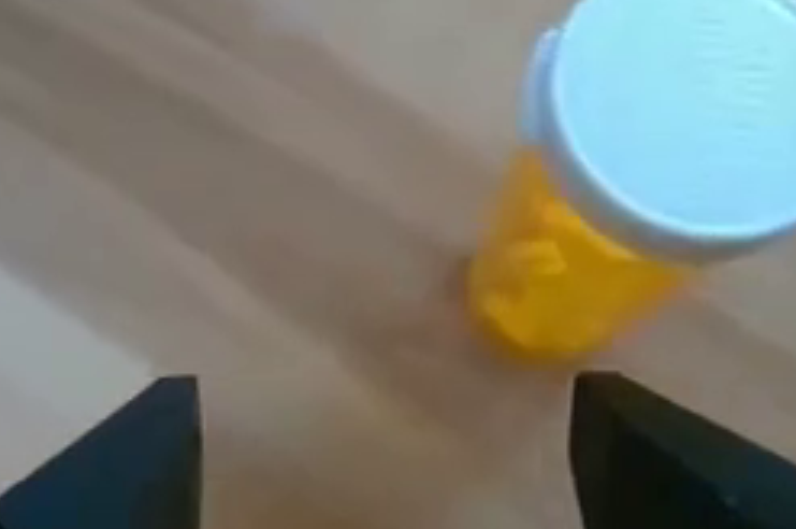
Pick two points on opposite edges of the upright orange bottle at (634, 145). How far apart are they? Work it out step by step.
Real span ≈ 2.2 cm
Opposite edges: (558, 24), (708, 262)
Span in pixels = √((708 - 558)² + (262 - 24)²) = 281 px
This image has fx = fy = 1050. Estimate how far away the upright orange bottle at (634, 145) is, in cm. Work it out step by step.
Depth = focal length × real span / span in pixels = 1050 × 2.2 / 281 = 8.2 cm
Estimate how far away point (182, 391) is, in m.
0.102
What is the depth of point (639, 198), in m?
0.081
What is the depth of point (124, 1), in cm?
15.6
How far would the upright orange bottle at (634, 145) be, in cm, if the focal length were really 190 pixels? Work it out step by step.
Depth = focal length × real span / span in pixels = 190 × 2.2 / 281 = 1.5 cm
